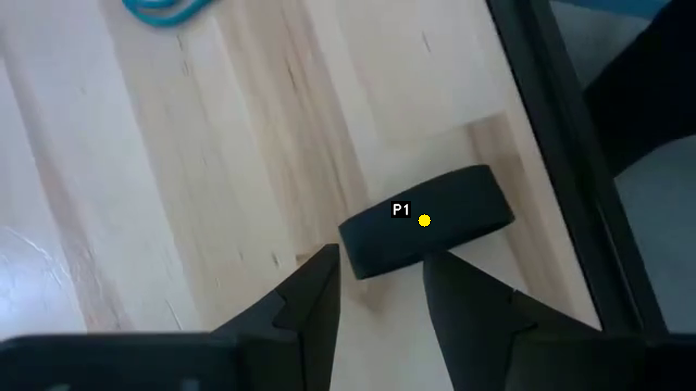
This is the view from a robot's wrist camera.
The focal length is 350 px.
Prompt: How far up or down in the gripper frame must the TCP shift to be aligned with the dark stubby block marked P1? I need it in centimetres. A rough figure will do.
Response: 1 cm up.

